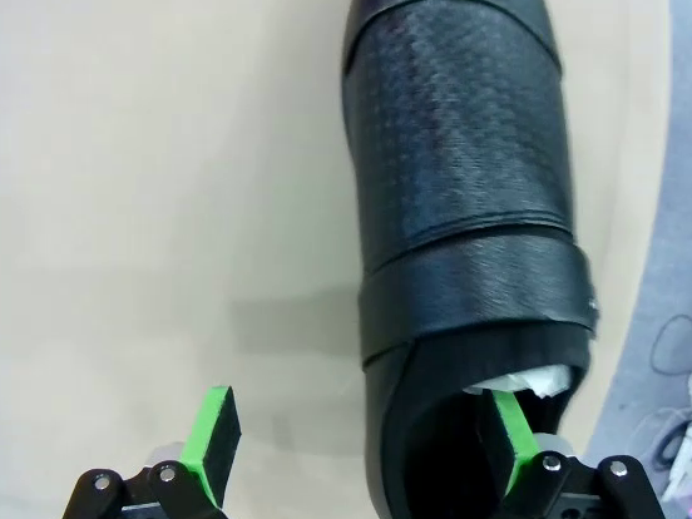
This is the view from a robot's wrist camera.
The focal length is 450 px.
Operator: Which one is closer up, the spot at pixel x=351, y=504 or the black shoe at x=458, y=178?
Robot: black shoe at x=458, y=178
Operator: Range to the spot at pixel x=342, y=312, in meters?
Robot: 0.202
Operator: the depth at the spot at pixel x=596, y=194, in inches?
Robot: 7.6
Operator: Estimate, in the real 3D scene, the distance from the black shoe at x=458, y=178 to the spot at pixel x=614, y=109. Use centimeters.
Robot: 12.8
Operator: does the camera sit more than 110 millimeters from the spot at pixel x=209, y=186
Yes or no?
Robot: yes
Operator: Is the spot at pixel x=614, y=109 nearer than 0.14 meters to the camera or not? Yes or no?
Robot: no
